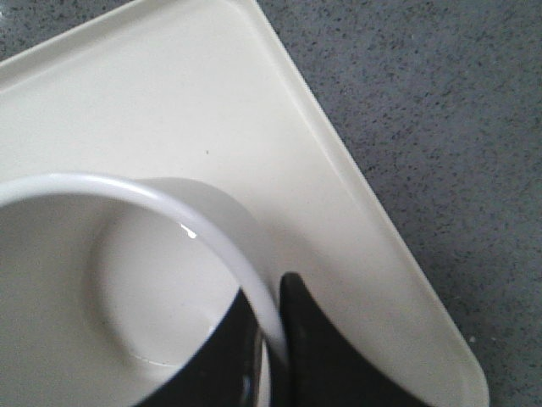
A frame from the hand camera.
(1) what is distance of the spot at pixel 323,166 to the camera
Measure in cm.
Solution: Around 24.3 centimetres.
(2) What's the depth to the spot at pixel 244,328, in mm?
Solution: I'd say 85 millimetres.
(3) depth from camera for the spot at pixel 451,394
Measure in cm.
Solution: Estimated at 22.5 centimetres.
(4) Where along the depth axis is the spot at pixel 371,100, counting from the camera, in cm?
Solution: Around 25.4 centimetres.
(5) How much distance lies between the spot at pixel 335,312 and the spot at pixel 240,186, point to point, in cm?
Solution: approx 8.8 centimetres
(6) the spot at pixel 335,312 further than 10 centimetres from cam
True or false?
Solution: True
